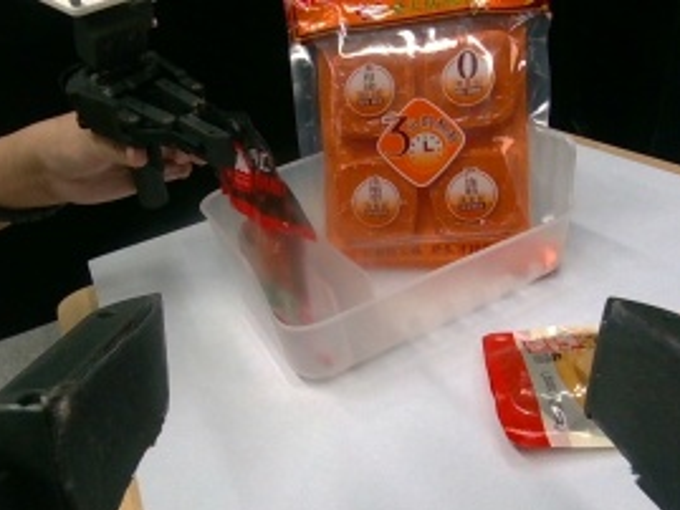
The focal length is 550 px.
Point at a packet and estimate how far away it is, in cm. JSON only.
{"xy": [423, 84], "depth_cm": 38.3}
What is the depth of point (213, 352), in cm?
39.6
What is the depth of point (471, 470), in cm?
27.6
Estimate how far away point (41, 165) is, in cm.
41.6
